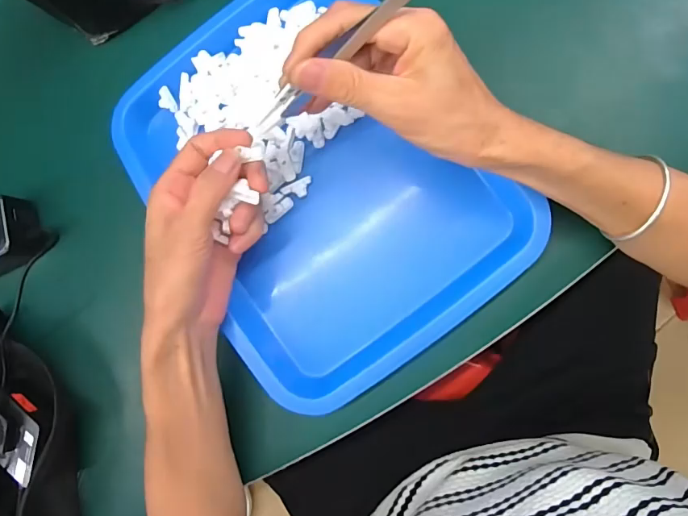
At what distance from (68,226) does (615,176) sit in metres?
0.43

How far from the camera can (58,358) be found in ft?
1.19

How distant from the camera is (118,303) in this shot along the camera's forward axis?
1.337ft

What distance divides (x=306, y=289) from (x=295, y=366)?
55 millimetres

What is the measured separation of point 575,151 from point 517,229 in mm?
79

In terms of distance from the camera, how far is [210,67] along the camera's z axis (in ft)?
1.15

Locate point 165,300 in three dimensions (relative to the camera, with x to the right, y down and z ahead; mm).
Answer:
(-105, 28, 278)

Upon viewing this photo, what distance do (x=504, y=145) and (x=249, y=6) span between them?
0.730 ft

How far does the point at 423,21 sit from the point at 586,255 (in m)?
0.20

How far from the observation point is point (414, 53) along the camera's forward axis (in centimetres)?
22.6

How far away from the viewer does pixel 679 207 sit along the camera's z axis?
255 mm

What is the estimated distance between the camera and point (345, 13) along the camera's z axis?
219mm

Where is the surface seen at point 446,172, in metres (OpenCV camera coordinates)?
(0.072, -0.059, 0.338)

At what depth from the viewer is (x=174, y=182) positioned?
291 millimetres

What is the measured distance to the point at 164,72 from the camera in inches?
13.54

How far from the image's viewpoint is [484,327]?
13.02 inches

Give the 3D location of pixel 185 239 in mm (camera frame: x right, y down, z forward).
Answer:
(-92, -9, 277)
